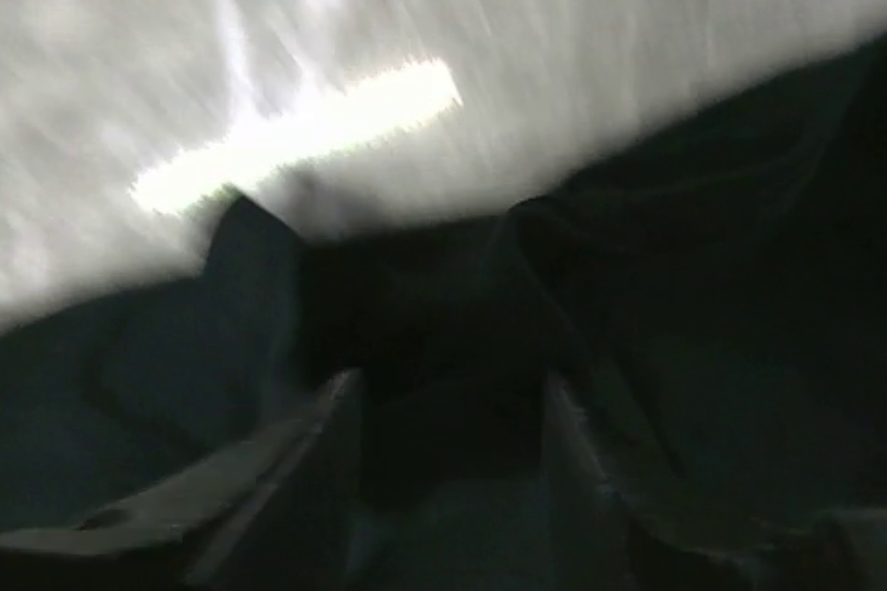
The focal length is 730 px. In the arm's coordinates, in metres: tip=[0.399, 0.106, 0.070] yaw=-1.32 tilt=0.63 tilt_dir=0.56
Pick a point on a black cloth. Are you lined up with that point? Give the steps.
Black cloth: at (786, 295)
Spot straight below the gripper: (494, 326)
Gap right in the picture: about 0.072 m
Gap up in the picture: about 0.010 m
Picture right, in the arm's axes = (cos(yaw), sin(yaw)) = (cos(-1.32), sin(-1.32)) = (0.248, -0.969)
Picture up, in the arm's axes = (-sin(yaw), cos(yaw)) = (0.969, 0.248)
Move = gap right * picture right + gap up * picture up = 0.072 * (0.248, -0.969) + 0.010 * (0.969, 0.248) = (0.028, -0.067) m
Target = tip + move = (0.399, 0.106) + (0.028, -0.067) = (0.427, 0.039) m
Distance to move = sqrt(0.028^2 + (-0.067)^2) = 0.073 m
Lined up (within 0.02 m)? 0.073 >= 0.02, so no
